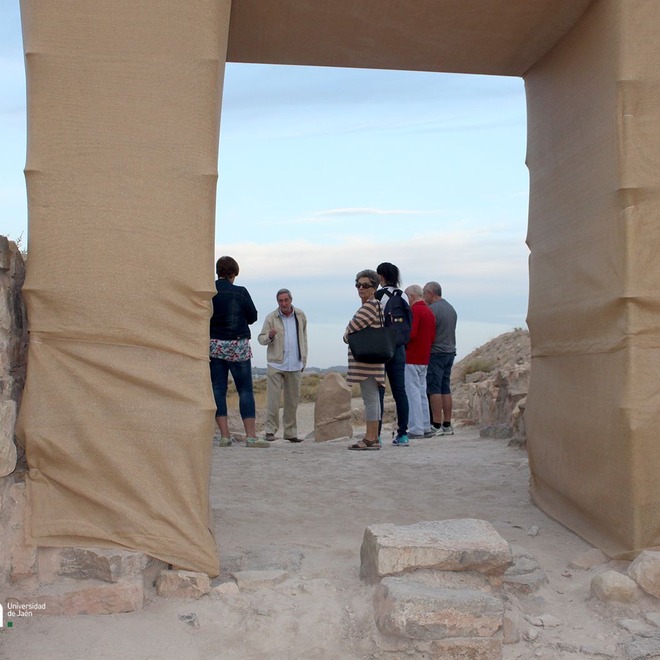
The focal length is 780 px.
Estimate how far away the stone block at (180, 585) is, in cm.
354.1
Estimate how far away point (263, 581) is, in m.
3.71
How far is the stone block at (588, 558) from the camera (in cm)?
415.6
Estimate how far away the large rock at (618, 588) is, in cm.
370.7
